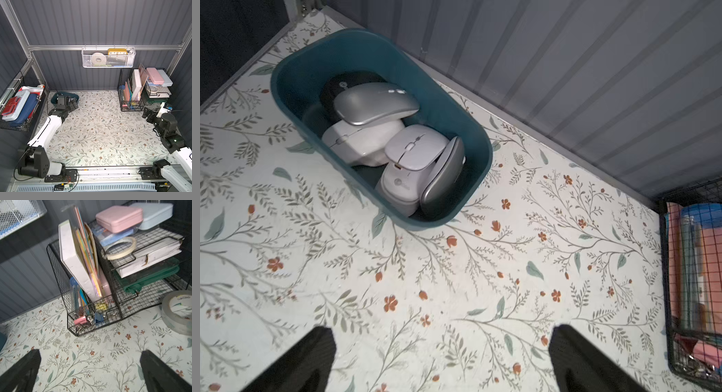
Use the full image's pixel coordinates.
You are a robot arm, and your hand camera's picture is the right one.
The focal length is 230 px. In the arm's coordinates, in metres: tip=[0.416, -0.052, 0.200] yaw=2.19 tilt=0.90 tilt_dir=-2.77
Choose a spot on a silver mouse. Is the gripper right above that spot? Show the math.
Silver mouse: pixel (375, 103)
Spot straight below the gripper: (389, 319)
Offset right in the image ≈ -0.041 m
Offset up in the image ≈ 0.225 m
Image right, in the arm's axes = (cos(yaw), sin(yaw)) = (cos(2.19), sin(2.19)) = (-0.580, 0.814)
Image up, in the arm's axes = (-sin(yaw), cos(yaw)) = (-0.814, -0.580)
Move = offset right · image right + offset up · image up = -0.041 · (-0.580, 0.814) + 0.225 · (-0.814, -0.580) = (-0.159, -0.164) m
Goal = tip + move = (0.416, -0.052) + (-0.159, -0.164) = (0.257, -0.216) m
Distance to move = √((-0.159)² + (-0.164)²) = 0.228 m
Lined up (within 0.02 m)? 0.228 ≥ 0.02, so no
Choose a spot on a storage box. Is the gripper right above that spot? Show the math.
Storage box: pixel (471, 141)
Spot straight below the gripper: (389, 319)
Offset right in the image ≈ 0.090 m
Offset up in the image ≈ 0.209 m
Image right, in the arm's axes = (cos(yaw), sin(yaw)) = (cos(2.19), sin(2.19)) = (-0.580, 0.814)
Image up, in the arm's axes = (-sin(yaw), cos(yaw)) = (-0.814, -0.580)
Move = offset right · image right + offset up · image up = 0.090 · (-0.580, 0.814) + 0.209 · (-0.814, -0.580) = (-0.222, -0.048) m
Goal = tip + move = (0.416, -0.052) + (-0.222, -0.048) = (0.194, -0.100) m
Distance to move = √((-0.222)² + (-0.048)²) = 0.227 m
Lined up (within 0.02 m)? 0.227 ≥ 0.02, so no
